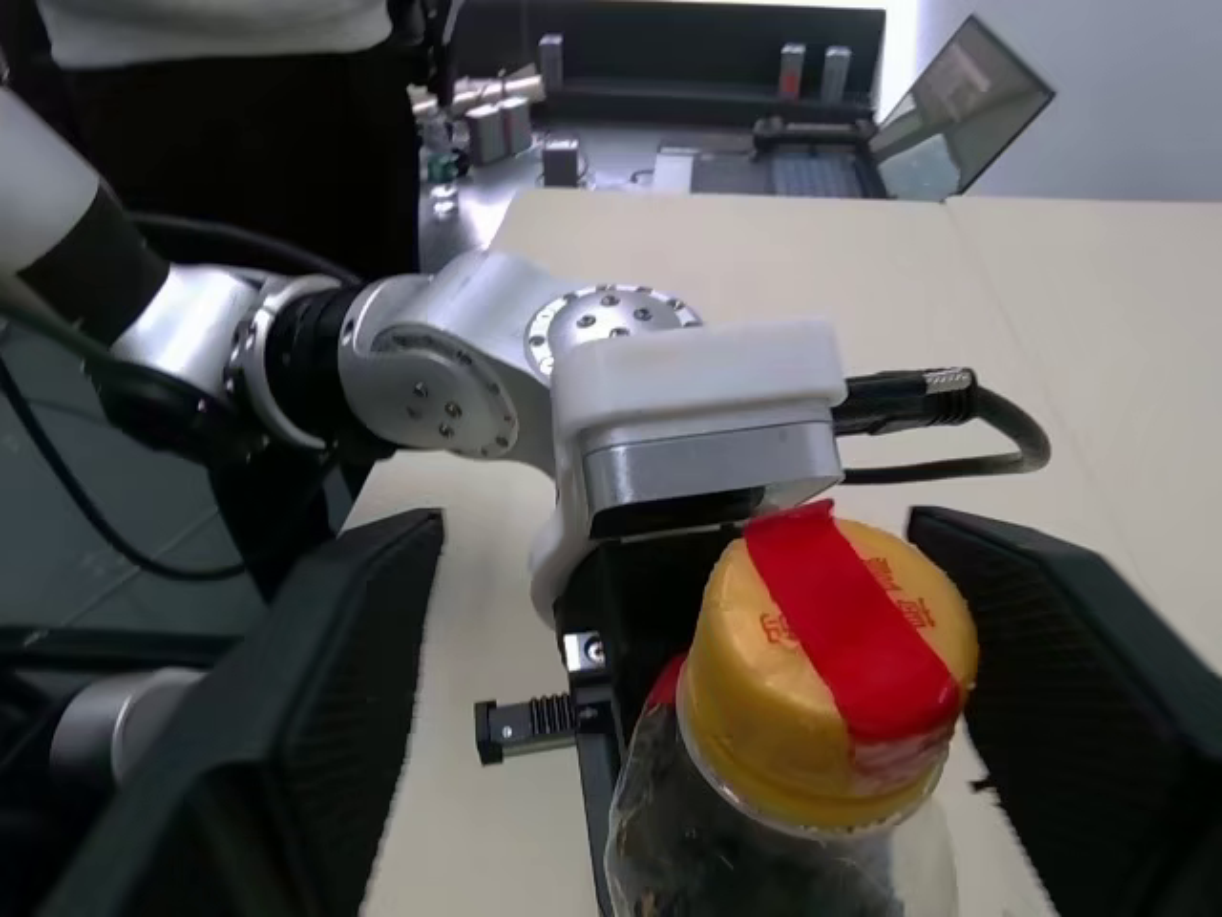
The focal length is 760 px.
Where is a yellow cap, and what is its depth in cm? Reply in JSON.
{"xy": [760, 717], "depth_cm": 7.4}
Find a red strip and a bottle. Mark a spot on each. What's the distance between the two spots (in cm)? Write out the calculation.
Red strip: at (892, 686), depth: about 6.9 cm
Bottle: at (791, 744), depth: about 7.3 cm
Gap in the image plane: about 1.1 cm
Depth gap = 7.3 - 6.9 = 0.4 cm
Straight-line distance = sqrt(gap in the image plane^2 + depth gap^2) = sqrt(1.1^2 + 0.4^2) = 1.2 cm
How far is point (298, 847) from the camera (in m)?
0.065
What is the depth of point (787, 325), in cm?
11.8
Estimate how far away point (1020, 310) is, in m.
0.546
